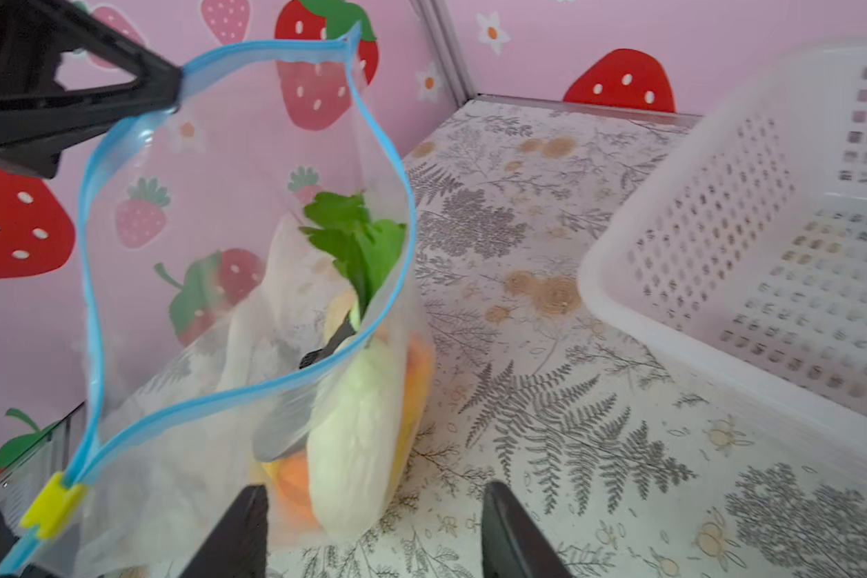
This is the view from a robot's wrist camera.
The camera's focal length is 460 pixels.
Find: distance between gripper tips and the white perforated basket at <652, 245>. Roughly 0.276 meters.
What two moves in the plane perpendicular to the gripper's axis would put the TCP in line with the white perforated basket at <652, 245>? 0.182 meters to the right and 0.047 meters down.
